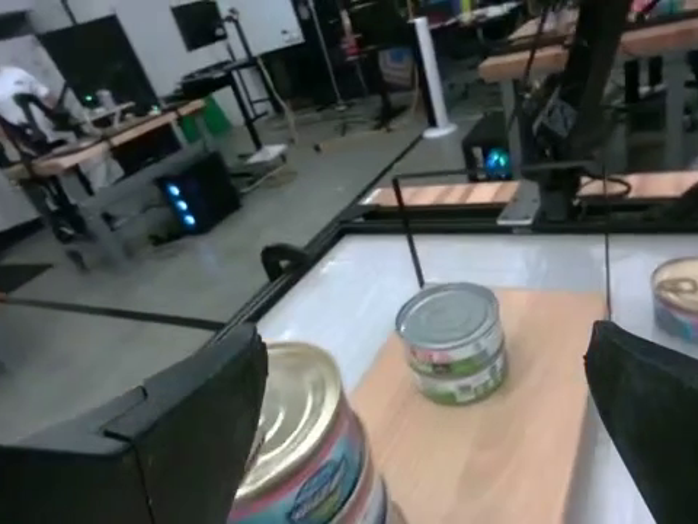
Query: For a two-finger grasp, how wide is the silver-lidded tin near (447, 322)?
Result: 8 cm.
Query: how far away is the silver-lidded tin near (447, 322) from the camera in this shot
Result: 38 cm.
